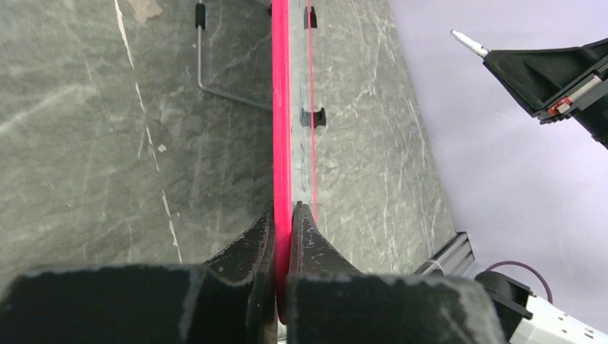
1. what is distance of pixel [588, 315] to the camera
618 millimetres.
2. Need to know the nearer one: pixel [140, 139] or pixel [361, 18].
Pixel [140, 139] is nearer.
3. Judging from the image, how far is pixel [282, 191] from pixel [198, 151]?
roughly 233 millimetres
4. What's the distance to pixel [376, 80] from the camera position?
It's roughly 609 millimetres from the lens.
5. Tell me which of pixel [20, 10] and pixel [282, 191] sits nearer to the lens.
Looks like pixel [282, 191].
6. Find the depth of pixel [198, 151].
The depth is 317 millimetres.
7. Calculate the distance from pixel [140, 139] to pixel [361, 18].
About 505 millimetres, straight-line.
8. Can you estimate how far pixel [376, 80] is from pixel [20, 10]?
My estimate is 508 millimetres.
